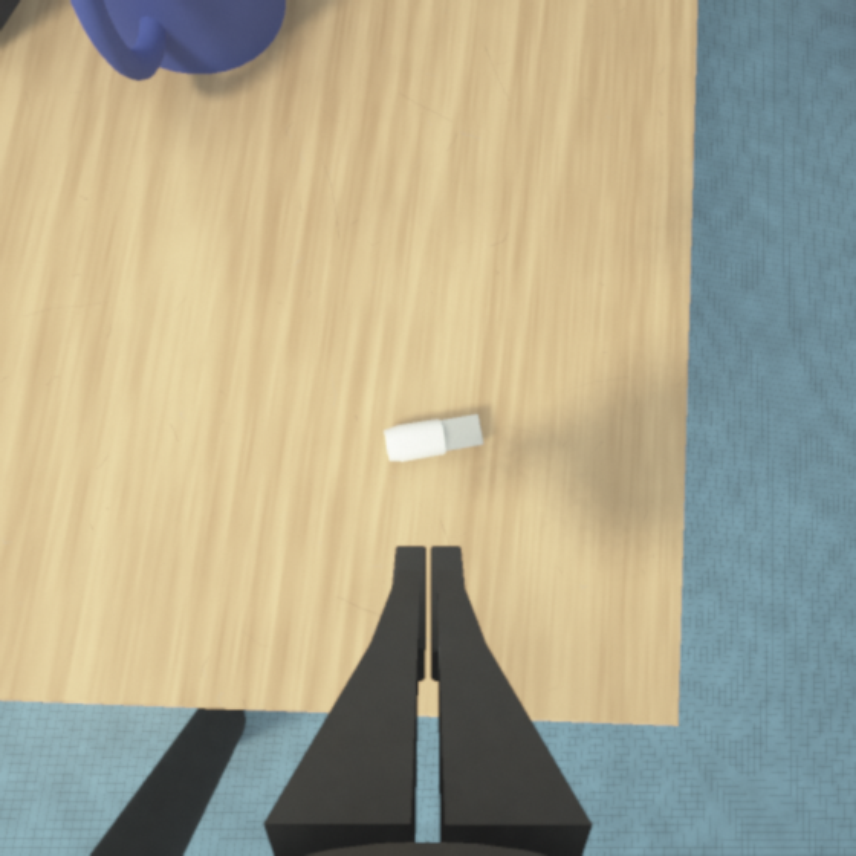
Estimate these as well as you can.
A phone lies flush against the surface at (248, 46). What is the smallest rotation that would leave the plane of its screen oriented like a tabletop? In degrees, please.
90
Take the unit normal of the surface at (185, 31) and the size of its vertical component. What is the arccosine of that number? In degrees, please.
90
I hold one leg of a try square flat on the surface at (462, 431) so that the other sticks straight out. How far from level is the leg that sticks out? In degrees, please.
90
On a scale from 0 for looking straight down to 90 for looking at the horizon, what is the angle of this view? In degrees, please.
10
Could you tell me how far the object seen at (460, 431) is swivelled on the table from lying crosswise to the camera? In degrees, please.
10
